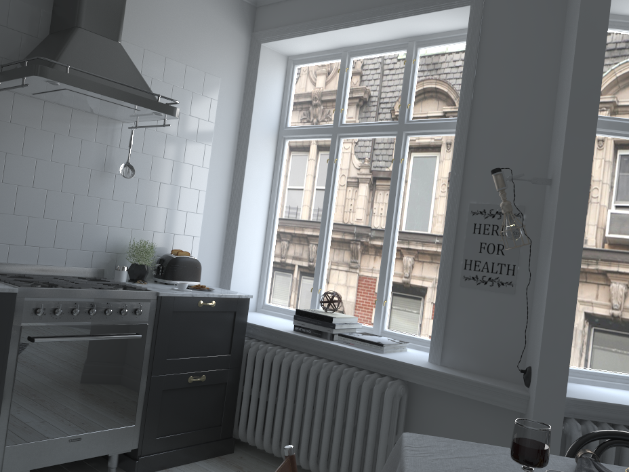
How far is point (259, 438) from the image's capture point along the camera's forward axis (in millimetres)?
3830

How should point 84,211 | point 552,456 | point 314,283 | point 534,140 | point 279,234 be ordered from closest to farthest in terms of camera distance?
point 552,456 < point 534,140 < point 84,211 < point 314,283 < point 279,234

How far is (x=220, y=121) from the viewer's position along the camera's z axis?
4420 millimetres

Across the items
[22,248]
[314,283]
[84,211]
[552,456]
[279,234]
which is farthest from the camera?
[279,234]

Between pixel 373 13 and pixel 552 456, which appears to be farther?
pixel 373 13

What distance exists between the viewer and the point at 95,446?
319 cm

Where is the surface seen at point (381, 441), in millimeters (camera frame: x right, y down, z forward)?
(361, 1098, 3219)

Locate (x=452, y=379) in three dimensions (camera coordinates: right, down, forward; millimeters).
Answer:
(710, 738, 3087)

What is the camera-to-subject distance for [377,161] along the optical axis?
416cm

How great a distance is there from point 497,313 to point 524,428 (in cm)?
185

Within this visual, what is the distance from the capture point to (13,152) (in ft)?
11.0

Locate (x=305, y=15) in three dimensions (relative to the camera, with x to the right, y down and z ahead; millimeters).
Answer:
(-65, -1560, 4249)

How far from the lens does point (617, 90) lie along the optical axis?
3321 mm

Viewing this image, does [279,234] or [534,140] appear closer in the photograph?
[534,140]

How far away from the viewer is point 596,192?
10.9 feet

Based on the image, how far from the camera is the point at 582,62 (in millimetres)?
2712

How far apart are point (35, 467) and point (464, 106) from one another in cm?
291

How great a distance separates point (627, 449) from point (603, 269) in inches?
38.2

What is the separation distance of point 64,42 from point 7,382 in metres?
1.72

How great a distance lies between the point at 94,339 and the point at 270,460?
1.46 m

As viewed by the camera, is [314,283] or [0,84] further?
[314,283]

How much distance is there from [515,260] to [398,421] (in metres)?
1.10

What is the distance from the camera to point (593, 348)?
329cm
